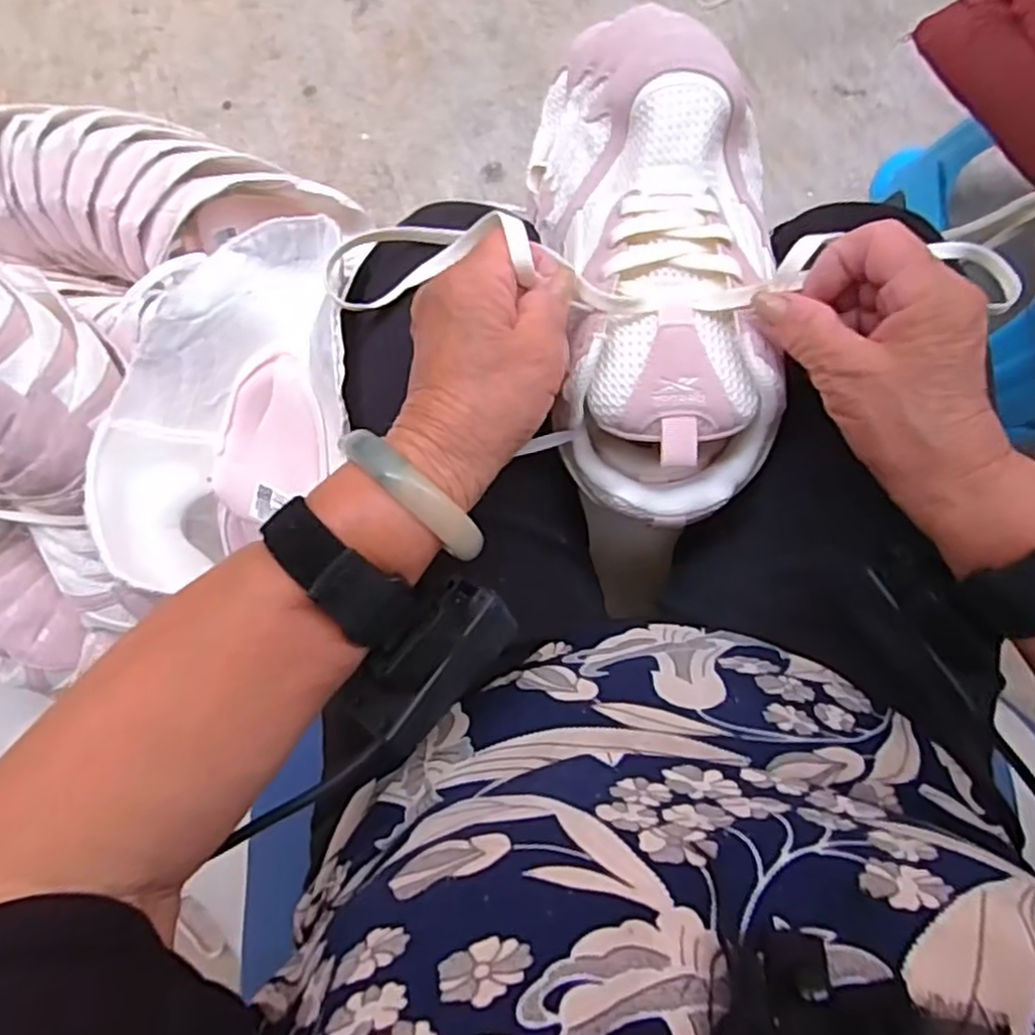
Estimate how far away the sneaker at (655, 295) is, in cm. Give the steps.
Edges: (622, 11), (688, 523)
Physical size parallel to the image plane ≈ 25.5 cm
Size in pixels = √((688 - 622)² + (523 - 11)²) = 516 px
Focal length ≈ 710 px
Distance from the camera = focal length · physical size / size in pixels = 710 · 25.5 / 516 = 35.1 cm
